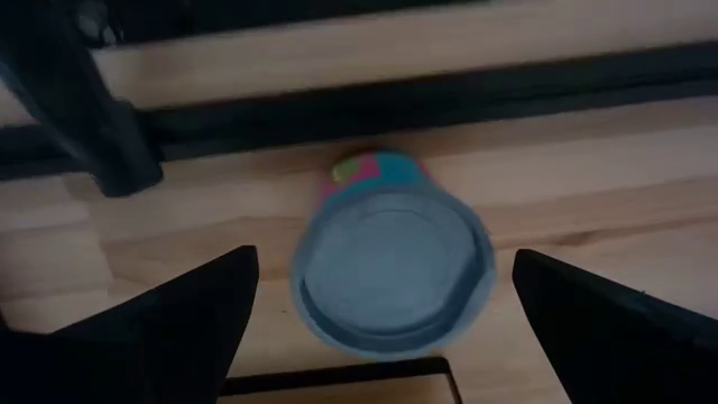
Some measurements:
### How far must I translate sideways so my jaws align with the can at [395, 268]?
Right: 0.1 cm

### How far back from the lens is the can at [395, 268]?
[A] 4.6 cm
[B] 19.1 cm
[C] 11.9 cm
[D] 7.4 cm
C

